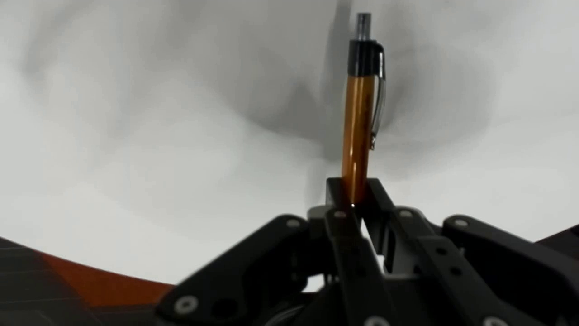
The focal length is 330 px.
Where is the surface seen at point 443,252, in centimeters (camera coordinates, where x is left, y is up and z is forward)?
(-4.4, -2.6, 9.7)

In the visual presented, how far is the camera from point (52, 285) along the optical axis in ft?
5.331

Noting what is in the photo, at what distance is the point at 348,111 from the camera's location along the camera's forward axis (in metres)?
0.151

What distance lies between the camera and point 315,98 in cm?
17.3

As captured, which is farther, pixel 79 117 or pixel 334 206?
pixel 79 117

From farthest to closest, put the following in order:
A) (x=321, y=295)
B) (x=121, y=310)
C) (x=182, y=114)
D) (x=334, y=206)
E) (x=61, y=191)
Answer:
1. (x=121, y=310)
2. (x=61, y=191)
3. (x=182, y=114)
4. (x=334, y=206)
5. (x=321, y=295)

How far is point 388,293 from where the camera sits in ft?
0.258

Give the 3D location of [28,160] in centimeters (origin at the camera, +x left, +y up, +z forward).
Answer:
(16.1, 0.2, 20.3)

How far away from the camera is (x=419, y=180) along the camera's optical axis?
0.209 metres

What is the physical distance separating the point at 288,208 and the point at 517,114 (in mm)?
144

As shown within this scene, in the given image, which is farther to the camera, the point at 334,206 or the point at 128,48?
the point at 128,48

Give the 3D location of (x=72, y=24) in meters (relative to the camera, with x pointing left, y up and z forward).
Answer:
(0.099, 0.064, 0.151)

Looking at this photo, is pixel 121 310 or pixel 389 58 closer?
pixel 389 58

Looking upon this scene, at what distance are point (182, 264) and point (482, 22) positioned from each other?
0.846 feet

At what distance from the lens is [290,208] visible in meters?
0.227

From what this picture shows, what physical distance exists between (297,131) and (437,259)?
4.34 inches

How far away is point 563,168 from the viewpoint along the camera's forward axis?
0.661 ft

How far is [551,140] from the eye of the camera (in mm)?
188

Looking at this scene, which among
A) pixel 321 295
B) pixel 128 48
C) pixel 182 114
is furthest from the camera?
pixel 182 114

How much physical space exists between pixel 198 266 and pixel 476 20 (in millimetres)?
250

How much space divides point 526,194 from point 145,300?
1875 millimetres

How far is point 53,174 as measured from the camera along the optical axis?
0.210 m

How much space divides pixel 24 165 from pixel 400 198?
23.9cm
